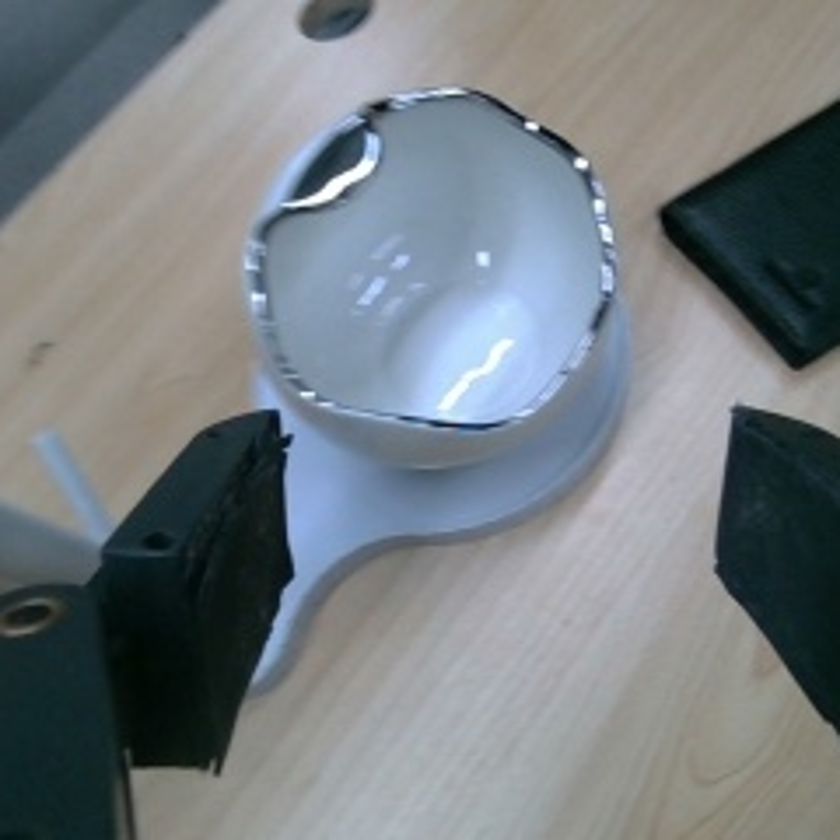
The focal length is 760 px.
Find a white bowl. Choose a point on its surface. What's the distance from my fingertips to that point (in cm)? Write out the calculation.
Where the fingertips would meet: pixel (488, 471), depth ≈ 11.4 cm
White bowl: pixel (432, 253), depth ≈ 33.2 cm
Forward = object depth - fingertip depth = 33.2 - 11.4 = 21.8 cm
Right of the fingertips ≈ -0.6 cm
Down from the fingertips ≈ -8.0 cm
Straight-line distance = √(forward² + right² + down²) = √(21.8² + (-0.6)² + (-8.0)²) = 23.2 cm
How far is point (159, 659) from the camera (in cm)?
7.2
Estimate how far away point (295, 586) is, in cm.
30.7
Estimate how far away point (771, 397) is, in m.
0.30
